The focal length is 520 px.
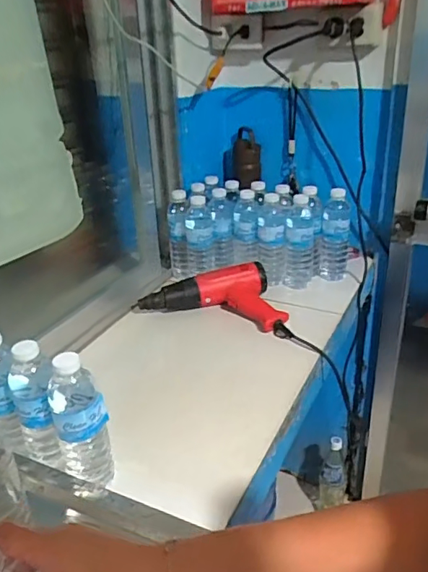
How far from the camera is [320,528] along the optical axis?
1.227 feet

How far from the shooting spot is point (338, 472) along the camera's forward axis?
4.780 ft

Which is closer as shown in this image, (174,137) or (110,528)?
(110,528)

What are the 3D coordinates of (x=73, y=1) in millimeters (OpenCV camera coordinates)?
(-314, -634, 1176)

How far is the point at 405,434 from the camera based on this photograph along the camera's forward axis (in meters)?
2.069

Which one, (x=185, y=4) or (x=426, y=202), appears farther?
(x=185, y=4)

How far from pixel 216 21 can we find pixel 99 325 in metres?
0.714

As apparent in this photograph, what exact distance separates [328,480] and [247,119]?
3.353 ft

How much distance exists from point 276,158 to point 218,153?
14.2cm

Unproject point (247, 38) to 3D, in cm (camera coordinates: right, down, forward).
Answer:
(7.5, -54.6, 115.6)

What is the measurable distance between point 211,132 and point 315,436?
0.946m

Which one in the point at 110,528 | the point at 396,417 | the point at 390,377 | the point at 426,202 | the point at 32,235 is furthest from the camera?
the point at 396,417

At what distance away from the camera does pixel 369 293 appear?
128.0 centimetres

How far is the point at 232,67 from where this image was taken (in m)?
1.195

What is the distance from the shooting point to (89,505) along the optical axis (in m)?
0.614

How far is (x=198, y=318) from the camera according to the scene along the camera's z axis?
1060mm

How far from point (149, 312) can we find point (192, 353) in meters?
0.123

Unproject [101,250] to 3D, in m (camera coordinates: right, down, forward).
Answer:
(-0.285, -0.089, 1.313)

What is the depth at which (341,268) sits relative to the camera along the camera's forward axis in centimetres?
117.5

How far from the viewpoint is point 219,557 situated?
367 mm

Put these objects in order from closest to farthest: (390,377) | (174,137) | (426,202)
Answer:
1. (426,202)
2. (174,137)
3. (390,377)

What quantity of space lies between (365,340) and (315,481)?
0.550m

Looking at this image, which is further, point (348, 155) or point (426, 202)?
point (348, 155)
